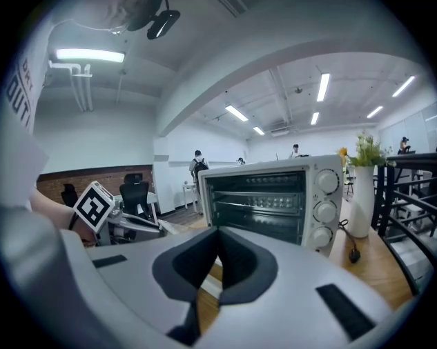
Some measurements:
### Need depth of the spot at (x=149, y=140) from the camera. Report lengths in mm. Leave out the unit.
2443

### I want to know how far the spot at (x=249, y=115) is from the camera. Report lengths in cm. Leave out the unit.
427.5

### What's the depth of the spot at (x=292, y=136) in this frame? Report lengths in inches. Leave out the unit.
189.8

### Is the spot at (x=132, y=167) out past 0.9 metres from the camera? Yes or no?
yes

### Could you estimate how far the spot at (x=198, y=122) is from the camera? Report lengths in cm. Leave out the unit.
368.8

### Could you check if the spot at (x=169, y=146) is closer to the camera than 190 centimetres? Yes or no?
no

